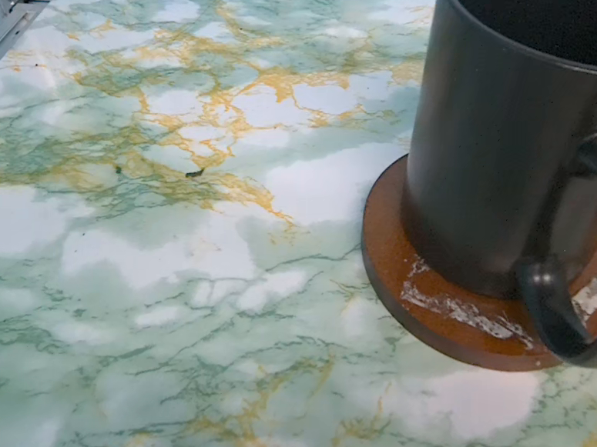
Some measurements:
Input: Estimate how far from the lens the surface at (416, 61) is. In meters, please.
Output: 0.324 meters
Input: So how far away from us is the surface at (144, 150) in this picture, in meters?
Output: 0.273 meters
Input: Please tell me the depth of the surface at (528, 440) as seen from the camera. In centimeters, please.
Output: 18.1 centimeters
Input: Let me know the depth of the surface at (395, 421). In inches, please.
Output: 7.3 inches
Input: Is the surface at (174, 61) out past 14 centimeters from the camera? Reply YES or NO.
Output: YES
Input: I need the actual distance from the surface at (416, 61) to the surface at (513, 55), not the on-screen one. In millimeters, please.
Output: 198 millimeters
